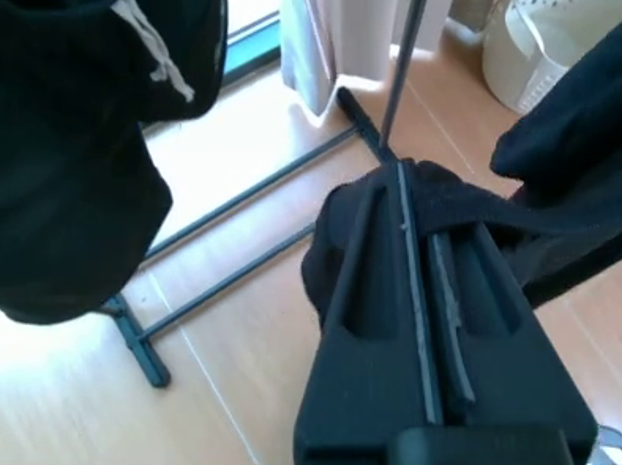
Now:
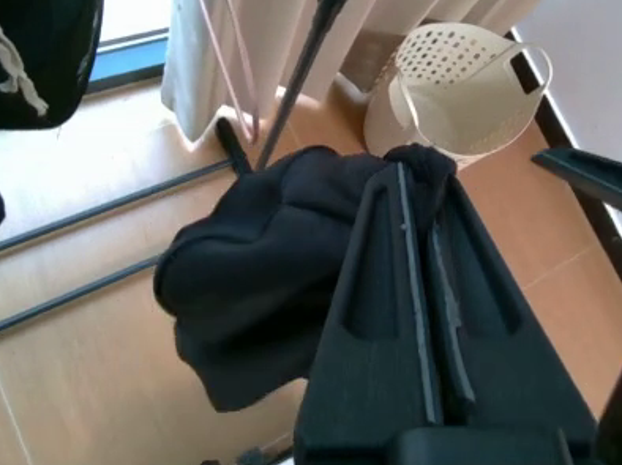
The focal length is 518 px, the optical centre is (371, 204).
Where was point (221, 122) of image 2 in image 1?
[341, 91]
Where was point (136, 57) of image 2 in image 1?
[254, 45]
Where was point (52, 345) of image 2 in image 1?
[232, 320]
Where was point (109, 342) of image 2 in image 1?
[278, 313]
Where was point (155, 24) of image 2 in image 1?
[265, 9]
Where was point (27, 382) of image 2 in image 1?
[218, 354]
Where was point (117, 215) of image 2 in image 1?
[264, 196]
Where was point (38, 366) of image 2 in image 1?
[224, 339]
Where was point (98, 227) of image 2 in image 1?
[250, 210]
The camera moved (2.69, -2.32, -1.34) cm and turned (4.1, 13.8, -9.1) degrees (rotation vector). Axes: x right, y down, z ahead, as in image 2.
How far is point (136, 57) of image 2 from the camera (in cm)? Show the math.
In image 1: (254, 45)
Lens distortion: small
With the camera's turn undone = (254, 45) rotated by (-4.1, -13.8, 9.1) degrees = (144, 46)
Parallax in y = 46 - 57 = -11 px
Pixels from centre = 46 - 204 = -158 px
Depth = (focal length · move down - pixels from centre · move ahead) / parallax = (518 · (-2.32) - (-158) · (-1.34)) / (-11) = (-1201.76 - 211.72) / (-11) = -1413.48 / (-11) = 128.5 cm
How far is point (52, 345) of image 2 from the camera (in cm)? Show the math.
In image 1: (232, 320)
Lens distortion: small
With the camera's turn undone = (232, 320) rotated by (-4.1, -13.8, 9.1) degrees = (59, 337)
Parallax in y = 337 - 345 = -8 px, too small to triangulate
Depth ≈ 110.0 cm
